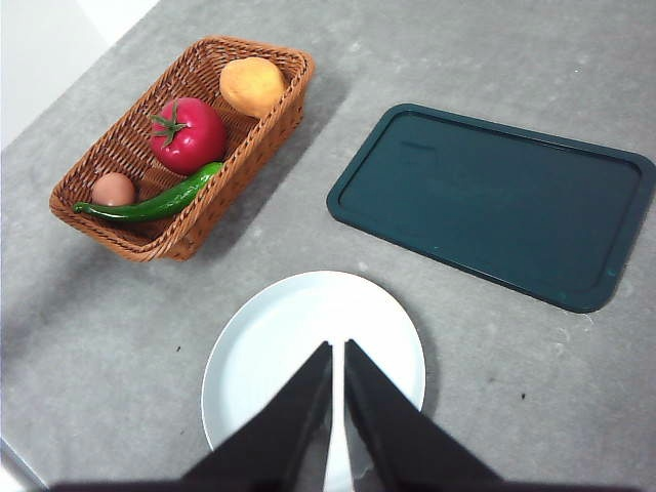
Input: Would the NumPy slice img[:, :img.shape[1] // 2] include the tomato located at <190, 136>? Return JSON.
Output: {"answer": "yes"}
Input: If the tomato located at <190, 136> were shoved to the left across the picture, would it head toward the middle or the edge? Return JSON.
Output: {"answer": "the edge"}
